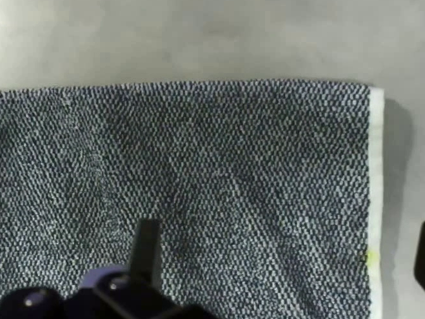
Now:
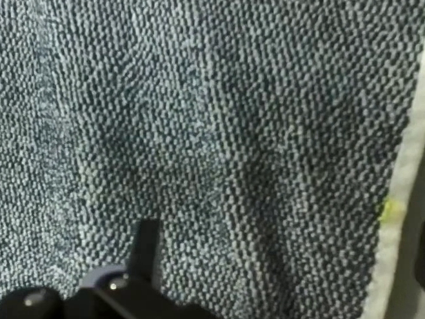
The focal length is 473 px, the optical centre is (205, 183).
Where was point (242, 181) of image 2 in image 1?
[277, 259]
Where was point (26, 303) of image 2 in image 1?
on the gripper
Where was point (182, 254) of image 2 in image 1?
[246, 316]
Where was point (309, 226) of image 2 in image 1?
[327, 278]
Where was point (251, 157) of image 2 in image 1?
[279, 243]
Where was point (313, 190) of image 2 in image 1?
[324, 255]
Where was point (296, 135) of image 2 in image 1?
[305, 223]
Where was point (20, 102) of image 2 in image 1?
[91, 233]
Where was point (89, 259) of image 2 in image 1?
out of view
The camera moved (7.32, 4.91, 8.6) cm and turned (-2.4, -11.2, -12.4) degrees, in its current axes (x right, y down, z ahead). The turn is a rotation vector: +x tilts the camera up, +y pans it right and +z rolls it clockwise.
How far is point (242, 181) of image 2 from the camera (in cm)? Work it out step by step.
Same point in image 1: (277, 259)
Lens distortion: small
Corrected for the turn = (277, 259) rotated by (2.4, 11.2, 12.4) degrees = (357, 266)
Parallax in x = 357 − 242 = 115 px
Pixels from centre = 357 − 205 = 152 px
Depth = (focal length × move right − pixels from centre × move ahead) ÷ parallax = (473 × 7.32 − 152 × 8.6) ÷ 115 = (3462.36 − 1307.2) ÷ 115 = 2155.16 ÷ 115 = 18.7 cm
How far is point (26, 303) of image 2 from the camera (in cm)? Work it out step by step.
Same point in image 1: it moves with the camera, so can't triangulate
Depth ≈ 10.4 cm
